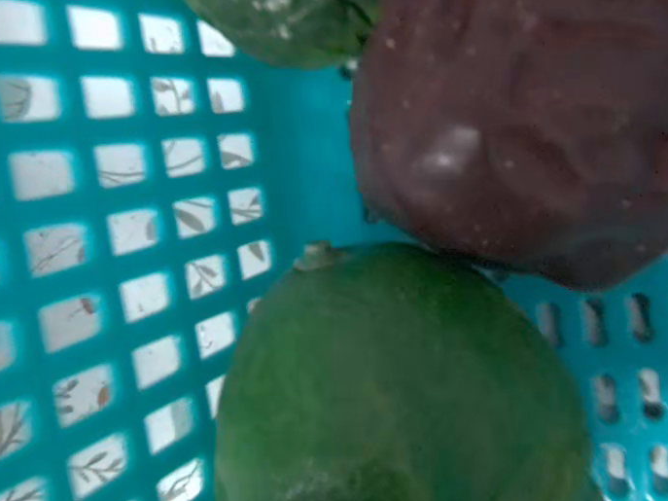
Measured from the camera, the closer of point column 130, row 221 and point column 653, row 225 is point column 653, row 225.
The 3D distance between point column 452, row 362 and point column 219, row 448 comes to 0.034 m.
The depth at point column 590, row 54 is 0.076 m.
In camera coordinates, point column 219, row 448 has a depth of 0.095 m.
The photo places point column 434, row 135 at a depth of 0.082 m.
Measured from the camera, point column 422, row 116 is 0.083 m away.
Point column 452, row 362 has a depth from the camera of 0.085 m.
